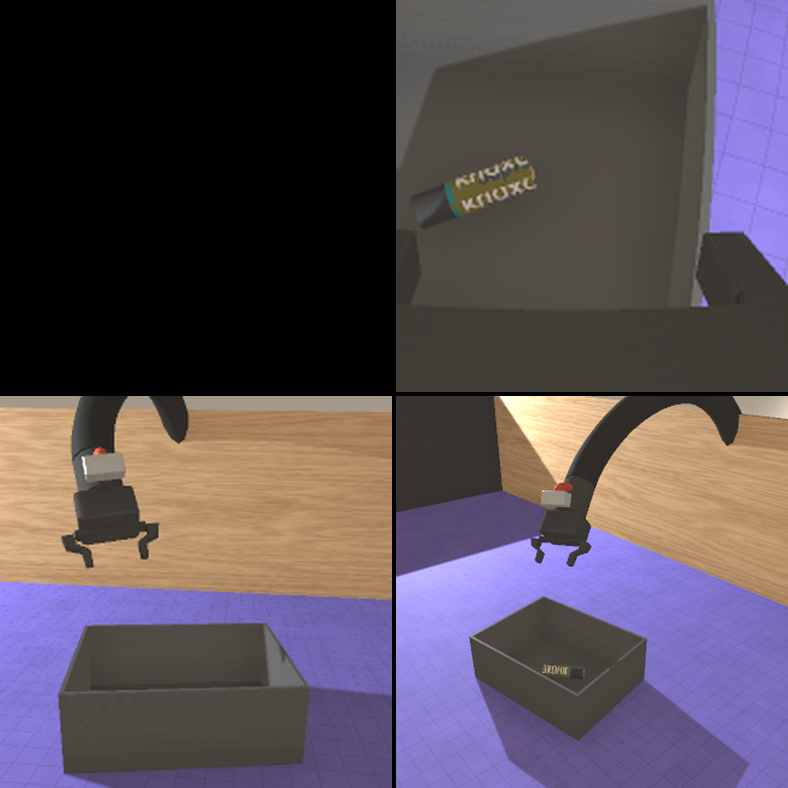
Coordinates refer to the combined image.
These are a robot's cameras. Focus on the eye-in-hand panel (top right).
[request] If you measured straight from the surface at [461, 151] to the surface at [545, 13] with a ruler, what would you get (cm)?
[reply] 10.1
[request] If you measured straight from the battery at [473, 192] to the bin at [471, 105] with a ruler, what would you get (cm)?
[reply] 7.4
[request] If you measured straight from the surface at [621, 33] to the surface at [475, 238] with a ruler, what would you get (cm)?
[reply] 14.3
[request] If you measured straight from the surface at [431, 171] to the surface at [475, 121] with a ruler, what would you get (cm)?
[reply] 4.3
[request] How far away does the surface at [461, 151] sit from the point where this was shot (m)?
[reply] 0.294
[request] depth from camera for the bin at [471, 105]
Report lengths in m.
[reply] 0.307
